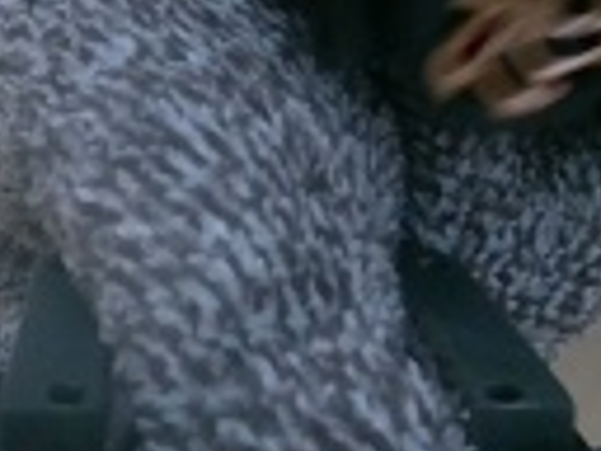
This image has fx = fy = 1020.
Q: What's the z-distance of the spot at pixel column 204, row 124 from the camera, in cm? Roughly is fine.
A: 8 centimetres
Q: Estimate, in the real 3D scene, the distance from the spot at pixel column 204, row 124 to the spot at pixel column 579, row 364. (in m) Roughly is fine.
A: 0.13 metres
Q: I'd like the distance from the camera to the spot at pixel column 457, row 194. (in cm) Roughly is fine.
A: 10 centimetres
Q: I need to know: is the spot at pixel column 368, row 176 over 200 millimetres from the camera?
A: no
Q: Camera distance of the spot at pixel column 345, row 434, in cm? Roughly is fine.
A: 7 centimetres
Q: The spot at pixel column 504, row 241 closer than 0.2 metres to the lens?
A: yes
